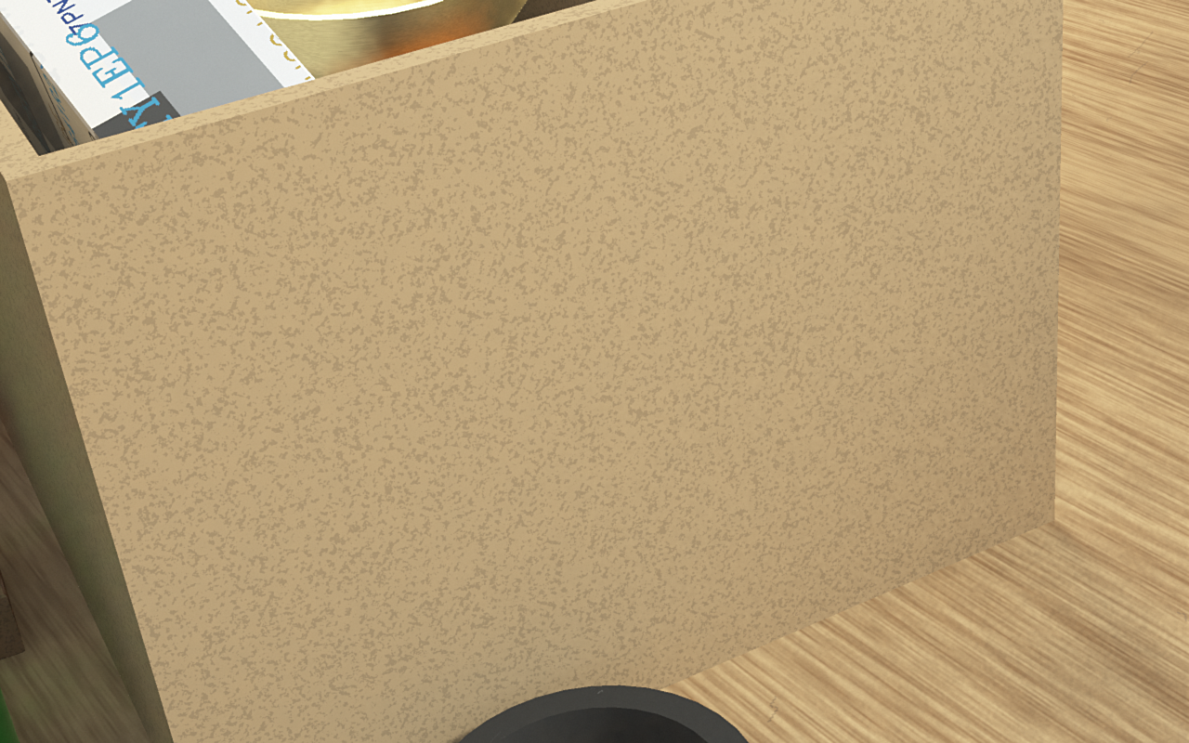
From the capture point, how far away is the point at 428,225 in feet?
1.550

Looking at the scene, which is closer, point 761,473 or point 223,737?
point 223,737

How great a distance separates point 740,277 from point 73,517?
219 millimetres

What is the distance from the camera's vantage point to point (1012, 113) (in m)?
0.547

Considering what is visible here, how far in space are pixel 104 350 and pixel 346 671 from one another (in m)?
0.125

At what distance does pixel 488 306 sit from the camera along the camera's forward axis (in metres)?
0.491

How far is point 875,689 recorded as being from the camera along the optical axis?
0.567 meters

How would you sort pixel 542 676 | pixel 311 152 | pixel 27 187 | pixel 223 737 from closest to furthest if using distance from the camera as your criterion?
pixel 27 187 < pixel 311 152 < pixel 223 737 < pixel 542 676

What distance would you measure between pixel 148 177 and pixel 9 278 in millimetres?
85

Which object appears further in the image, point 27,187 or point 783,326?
point 783,326

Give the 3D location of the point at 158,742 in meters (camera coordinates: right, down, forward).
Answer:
(-0.131, 0.111, 0.555)

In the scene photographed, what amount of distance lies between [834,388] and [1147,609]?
127mm

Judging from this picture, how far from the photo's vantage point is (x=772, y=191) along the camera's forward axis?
51.8cm

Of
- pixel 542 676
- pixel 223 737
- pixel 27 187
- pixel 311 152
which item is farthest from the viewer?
pixel 542 676

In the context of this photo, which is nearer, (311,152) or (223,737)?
(311,152)

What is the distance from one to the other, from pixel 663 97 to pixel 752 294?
0.232 feet

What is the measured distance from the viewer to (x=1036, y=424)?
607 mm

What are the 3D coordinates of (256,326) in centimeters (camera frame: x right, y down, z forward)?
(-8.4, -1.1, 46.2)

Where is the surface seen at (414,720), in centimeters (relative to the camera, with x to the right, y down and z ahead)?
(-5.2, 10.1, 53.8)

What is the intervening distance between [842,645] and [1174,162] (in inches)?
14.91

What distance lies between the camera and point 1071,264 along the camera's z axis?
2.577ft

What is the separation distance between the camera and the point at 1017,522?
0.623 metres

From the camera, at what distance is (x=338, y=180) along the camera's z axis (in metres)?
0.456
